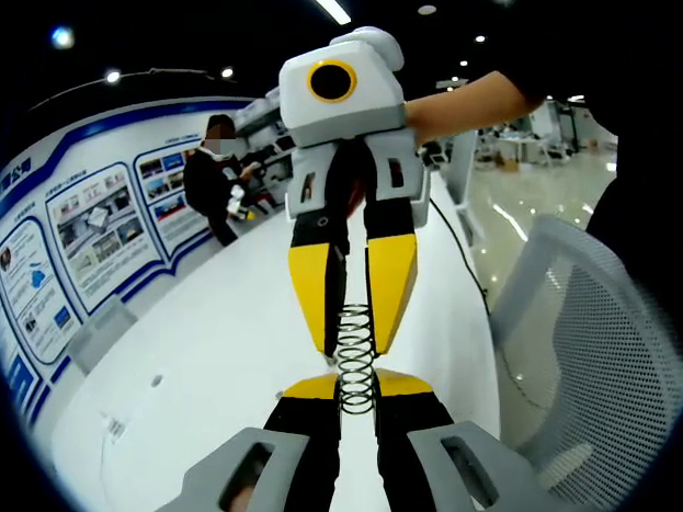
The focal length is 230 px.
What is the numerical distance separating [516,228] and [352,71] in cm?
249.0

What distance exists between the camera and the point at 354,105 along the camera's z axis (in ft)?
0.380

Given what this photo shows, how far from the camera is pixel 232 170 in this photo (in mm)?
1509

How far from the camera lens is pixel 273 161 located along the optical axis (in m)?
2.362

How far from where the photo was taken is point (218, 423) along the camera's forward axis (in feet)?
0.769

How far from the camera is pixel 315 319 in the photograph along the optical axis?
93mm

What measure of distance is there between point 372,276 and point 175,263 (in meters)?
2.434

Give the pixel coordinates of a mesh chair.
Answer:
(584,325)

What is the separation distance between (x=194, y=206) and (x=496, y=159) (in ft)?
17.775

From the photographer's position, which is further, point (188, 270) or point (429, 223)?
point (188, 270)

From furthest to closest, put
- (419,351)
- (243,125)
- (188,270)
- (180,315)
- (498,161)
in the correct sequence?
(498,161)
(243,125)
(188,270)
(180,315)
(419,351)

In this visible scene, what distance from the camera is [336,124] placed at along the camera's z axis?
12.8cm

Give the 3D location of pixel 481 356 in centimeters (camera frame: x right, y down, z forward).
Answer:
(17.2, 12.3, 22.8)

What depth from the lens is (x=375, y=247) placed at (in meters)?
0.096

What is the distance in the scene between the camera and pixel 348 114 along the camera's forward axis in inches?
4.76

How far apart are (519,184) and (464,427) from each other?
4.214 m

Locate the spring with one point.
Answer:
(357, 363)

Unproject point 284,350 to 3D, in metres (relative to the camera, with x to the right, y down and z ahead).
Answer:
(-0.095, 0.155, 0.354)

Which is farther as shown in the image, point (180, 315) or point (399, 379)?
point (180, 315)
